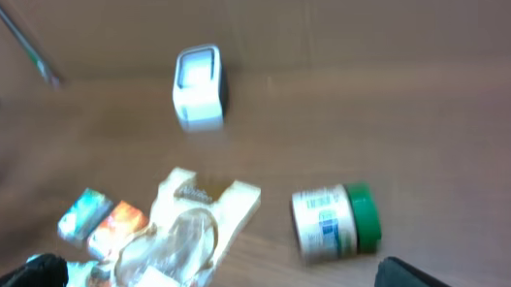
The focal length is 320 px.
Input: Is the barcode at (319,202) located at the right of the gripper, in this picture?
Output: Yes
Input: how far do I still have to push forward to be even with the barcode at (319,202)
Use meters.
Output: Approximately 0.208 meters
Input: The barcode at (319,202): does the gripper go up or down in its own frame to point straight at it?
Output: Down
